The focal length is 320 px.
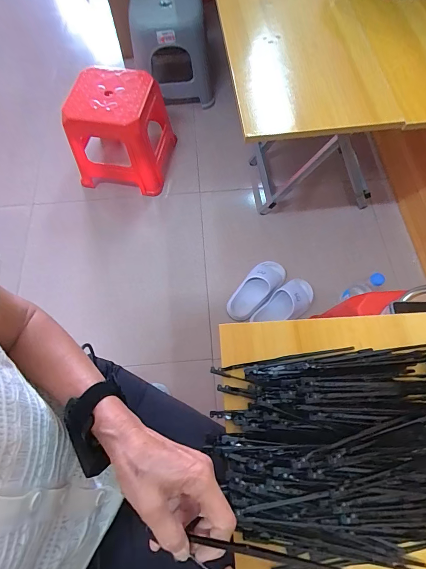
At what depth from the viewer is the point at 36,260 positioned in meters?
1.028

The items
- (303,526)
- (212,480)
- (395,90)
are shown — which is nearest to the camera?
(212,480)

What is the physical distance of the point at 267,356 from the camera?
41.5 cm

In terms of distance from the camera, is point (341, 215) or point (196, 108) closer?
point (341, 215)

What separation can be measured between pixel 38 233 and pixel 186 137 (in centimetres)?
73.8

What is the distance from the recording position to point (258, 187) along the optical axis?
116.7 cm

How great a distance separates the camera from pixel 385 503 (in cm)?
33.1

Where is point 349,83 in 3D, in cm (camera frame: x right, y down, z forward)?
(43.2, -63.2, 100.9)

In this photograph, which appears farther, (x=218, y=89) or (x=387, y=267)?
(x=218, y=89)

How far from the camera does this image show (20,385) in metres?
0.286

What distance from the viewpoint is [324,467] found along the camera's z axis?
12.93 inches

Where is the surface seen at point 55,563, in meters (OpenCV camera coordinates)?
(-0.157, 0.278, 0.319)

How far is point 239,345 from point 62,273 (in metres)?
0.820

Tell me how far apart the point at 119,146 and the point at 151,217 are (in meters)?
0.260

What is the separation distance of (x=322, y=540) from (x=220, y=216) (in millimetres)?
944

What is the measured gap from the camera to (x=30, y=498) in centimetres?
27.3

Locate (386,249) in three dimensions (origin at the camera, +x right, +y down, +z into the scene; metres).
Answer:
(0.579, -0.117, 1.066)

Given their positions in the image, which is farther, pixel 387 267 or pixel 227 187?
pixel 227 187

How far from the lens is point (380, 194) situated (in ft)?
4.462

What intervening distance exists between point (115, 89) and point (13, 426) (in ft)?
2.999

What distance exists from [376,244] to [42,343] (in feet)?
3.440

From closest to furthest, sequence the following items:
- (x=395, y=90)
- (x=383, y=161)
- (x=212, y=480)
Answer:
(x=212, y=480)
(x=395, y=90)
(x=383, y=161)

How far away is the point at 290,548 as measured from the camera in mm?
337
